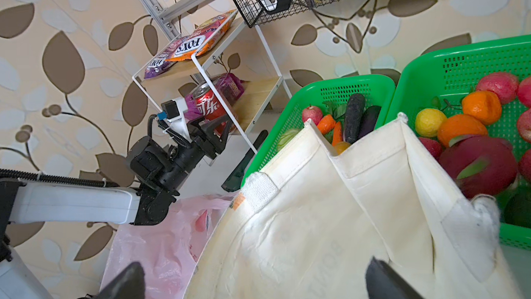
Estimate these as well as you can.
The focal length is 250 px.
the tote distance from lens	333 millimetres
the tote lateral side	Right
